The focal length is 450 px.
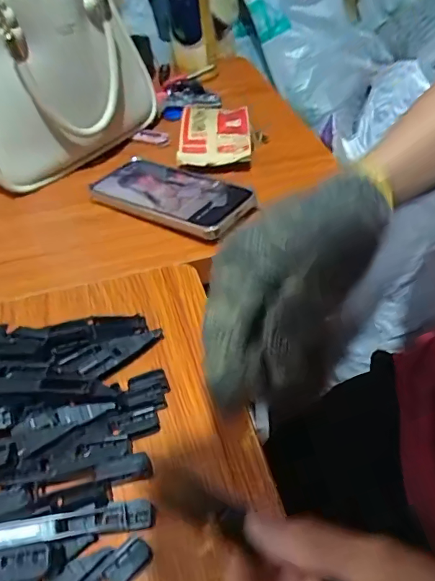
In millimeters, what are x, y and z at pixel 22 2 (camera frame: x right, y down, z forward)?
(-162, -239, 463)

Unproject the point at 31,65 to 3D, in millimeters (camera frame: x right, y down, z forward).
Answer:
(-167, -199, 484)

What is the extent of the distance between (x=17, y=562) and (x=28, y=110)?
0.428 metres

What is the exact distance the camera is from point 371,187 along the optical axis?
26.0 centimetres

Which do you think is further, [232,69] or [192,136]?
[232,69]

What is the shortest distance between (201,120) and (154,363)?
0.348 meters

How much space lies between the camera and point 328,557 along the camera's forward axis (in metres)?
0.158

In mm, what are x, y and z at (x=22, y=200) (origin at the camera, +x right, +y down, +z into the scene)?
(-200, -87, 525)

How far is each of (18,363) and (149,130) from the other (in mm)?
389

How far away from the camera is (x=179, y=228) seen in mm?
454

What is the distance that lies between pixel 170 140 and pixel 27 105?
16.6 cm

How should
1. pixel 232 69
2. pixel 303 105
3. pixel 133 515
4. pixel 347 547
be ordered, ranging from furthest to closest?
pixel 303 105, pixel 232 69, pixel 133 515, pixel 347 547

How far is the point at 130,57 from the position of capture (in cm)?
58.4

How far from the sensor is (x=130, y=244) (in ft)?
1.504

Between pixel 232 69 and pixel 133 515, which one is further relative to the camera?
pixel 232 69

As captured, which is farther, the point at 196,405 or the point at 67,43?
the point at 67,43

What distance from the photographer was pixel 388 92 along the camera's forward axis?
0.635m

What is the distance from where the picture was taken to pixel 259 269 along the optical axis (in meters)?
0.231

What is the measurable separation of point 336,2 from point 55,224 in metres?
1.658

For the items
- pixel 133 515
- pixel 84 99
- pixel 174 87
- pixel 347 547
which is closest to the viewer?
pixel 347 547

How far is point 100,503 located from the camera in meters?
0.251

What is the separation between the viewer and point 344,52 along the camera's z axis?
1.812 metres

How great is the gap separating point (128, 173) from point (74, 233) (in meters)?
0.094
